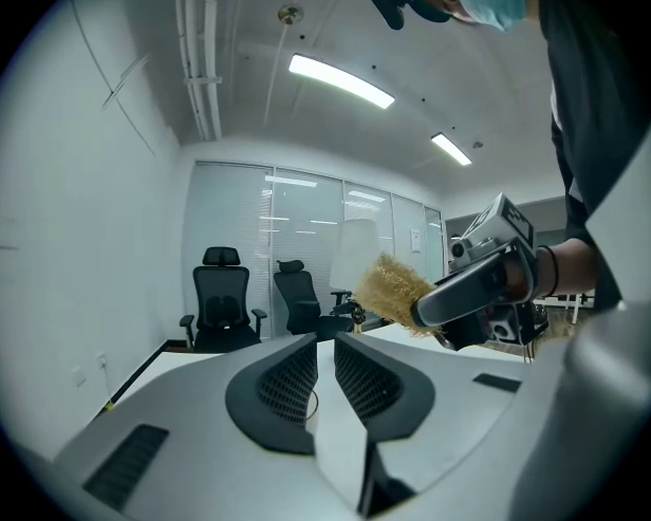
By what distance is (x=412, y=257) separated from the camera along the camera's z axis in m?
3.135

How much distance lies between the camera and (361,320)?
16.93 inches

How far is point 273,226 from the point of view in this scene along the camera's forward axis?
2015 millimetres

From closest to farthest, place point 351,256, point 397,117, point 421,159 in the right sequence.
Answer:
point 351,256 → point 397,117 → point 421,159

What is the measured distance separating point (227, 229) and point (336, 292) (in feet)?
5.057

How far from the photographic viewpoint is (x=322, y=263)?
229.1 centimetres

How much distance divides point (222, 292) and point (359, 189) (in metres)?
2.519

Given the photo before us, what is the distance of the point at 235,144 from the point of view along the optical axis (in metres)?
1.764

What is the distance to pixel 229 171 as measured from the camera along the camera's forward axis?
1.773 meters

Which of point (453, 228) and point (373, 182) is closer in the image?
point (373, 182)

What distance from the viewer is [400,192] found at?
3.008 metres

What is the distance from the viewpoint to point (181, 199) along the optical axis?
150.3 centimetres

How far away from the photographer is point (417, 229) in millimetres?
3241

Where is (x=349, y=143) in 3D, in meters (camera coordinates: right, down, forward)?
(0.444, -2.151, 2.507)

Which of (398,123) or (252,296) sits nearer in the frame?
(252,296)

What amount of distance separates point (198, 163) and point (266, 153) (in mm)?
971

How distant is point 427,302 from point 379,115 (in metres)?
3.384

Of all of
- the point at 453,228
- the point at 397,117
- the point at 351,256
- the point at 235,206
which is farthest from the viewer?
the point at 453,228

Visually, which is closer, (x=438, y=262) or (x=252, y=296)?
(x=252, y=296)

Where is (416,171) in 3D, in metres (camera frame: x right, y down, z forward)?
(2.256, -2.169, 3.305)

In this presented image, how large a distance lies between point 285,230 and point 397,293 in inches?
82.43

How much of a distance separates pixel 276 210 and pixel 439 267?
401.4 cm

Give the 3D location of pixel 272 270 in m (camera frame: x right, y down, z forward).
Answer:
(-0.695, 0.126, 2.017)
